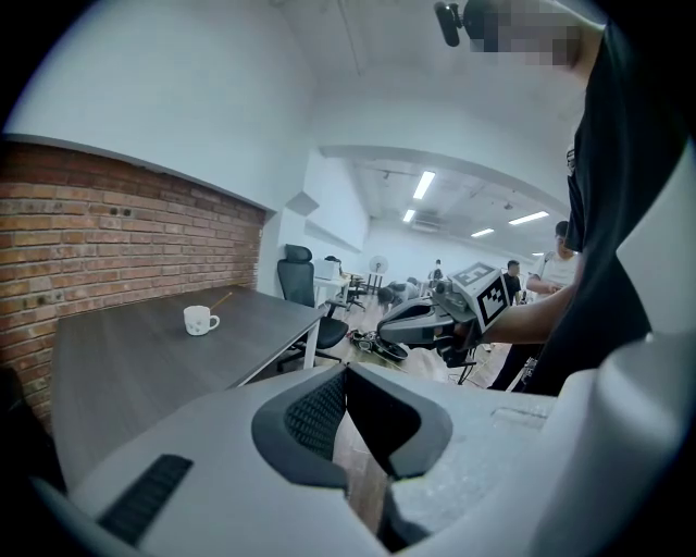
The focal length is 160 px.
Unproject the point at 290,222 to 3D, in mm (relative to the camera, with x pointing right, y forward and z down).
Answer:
(-528, 1457, -529)

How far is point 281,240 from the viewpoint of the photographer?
1.385m

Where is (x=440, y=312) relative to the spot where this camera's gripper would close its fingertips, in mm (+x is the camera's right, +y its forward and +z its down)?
(136, 121, -1)

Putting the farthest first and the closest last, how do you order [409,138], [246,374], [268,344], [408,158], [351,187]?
[351,187] > [408,158] > [409,138] > [268,344] > [246,374]

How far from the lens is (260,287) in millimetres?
1424

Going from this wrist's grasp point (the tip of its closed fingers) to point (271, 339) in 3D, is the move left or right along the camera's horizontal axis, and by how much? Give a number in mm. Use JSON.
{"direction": "left", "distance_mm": 308}

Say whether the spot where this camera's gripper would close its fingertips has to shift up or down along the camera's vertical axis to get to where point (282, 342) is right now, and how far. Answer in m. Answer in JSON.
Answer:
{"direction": "down", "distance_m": 0.198}

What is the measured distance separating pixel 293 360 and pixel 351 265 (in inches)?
144.21

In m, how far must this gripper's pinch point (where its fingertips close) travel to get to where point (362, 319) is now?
3.021

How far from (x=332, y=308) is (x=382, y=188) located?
11.216ft

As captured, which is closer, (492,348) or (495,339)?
(495,339)

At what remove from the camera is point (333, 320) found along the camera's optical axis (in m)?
1.661

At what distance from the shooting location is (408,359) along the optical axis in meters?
1.893

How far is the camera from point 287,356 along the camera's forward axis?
5.089ft

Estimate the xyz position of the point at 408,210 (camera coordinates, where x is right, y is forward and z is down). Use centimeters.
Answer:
(181.1, 450.2, -202.0)

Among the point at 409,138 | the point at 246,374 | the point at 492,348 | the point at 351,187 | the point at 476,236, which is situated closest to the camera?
the point at 246,374

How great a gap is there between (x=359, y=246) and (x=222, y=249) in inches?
156.06

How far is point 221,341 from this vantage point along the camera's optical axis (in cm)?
49.6

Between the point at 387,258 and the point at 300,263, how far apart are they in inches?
149.56

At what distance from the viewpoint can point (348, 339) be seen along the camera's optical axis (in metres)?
2.159

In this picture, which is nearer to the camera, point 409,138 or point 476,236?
point 409,138

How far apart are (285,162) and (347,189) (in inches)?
80.31

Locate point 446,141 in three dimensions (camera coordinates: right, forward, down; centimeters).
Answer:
(87.1, 106.4, -120.1)

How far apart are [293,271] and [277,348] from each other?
975mm

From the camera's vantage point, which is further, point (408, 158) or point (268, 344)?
point (408, 158)

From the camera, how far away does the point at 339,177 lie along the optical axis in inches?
102.13

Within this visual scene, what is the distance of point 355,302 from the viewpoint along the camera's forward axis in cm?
351.2
